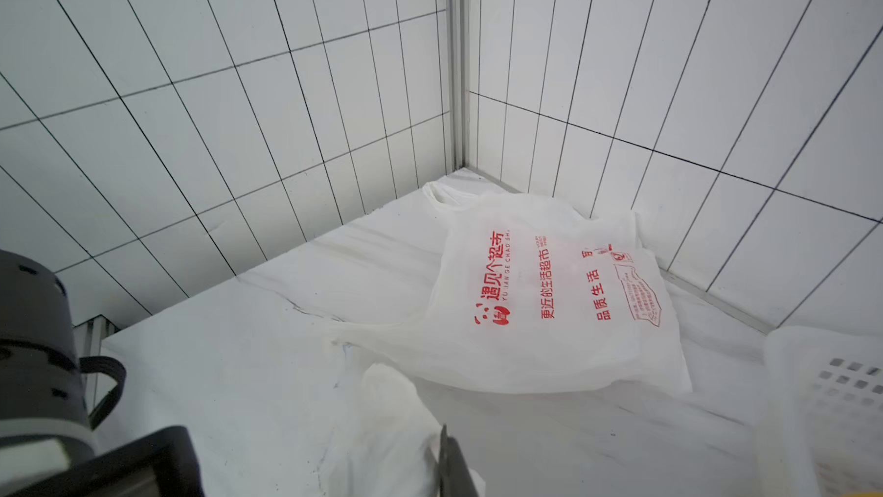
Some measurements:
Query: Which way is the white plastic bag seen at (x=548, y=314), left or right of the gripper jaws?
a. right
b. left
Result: a. right
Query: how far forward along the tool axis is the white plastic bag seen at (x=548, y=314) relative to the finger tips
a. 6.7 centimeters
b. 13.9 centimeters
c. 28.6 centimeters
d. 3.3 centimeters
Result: c. 28.6 centimeters
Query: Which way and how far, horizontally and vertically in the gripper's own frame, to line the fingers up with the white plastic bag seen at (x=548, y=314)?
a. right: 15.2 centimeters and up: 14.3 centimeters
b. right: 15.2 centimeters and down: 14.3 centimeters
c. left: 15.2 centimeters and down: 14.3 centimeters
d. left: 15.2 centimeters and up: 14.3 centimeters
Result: b. right: 15.2 centimeters and down: 14.3 centimeters
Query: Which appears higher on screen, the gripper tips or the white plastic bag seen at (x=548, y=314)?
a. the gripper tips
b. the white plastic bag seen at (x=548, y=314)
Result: b. the white plastic bag seen at (x=548, y=314)
